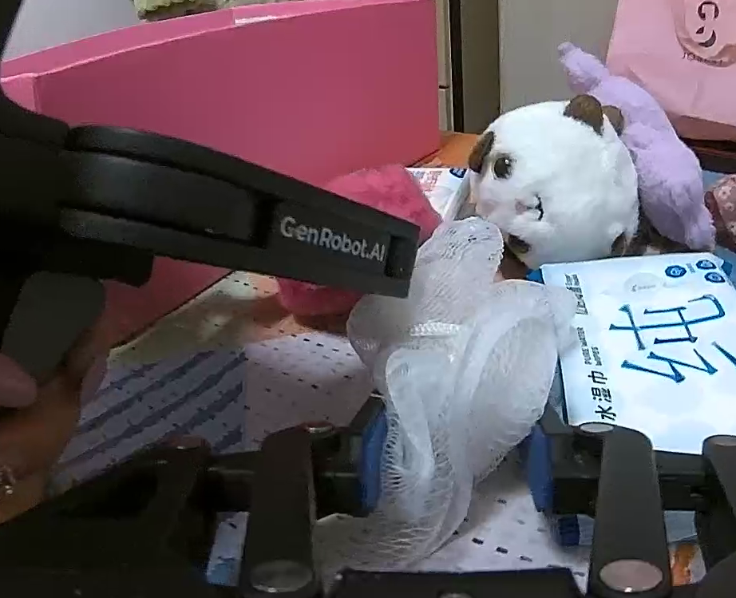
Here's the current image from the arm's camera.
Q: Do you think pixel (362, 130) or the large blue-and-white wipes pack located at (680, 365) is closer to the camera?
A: the large blue-and-white wipes pack located at (680, 365)
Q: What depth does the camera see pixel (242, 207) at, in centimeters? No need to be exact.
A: roughly 10 centimeters
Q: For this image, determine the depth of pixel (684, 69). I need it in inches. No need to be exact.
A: roughly 30 inches
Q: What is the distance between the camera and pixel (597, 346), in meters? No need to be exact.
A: roughly 0.17 meters
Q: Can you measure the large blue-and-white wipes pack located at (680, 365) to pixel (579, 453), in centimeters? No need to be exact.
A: roughly 8 centimeters
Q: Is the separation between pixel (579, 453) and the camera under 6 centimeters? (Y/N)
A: N
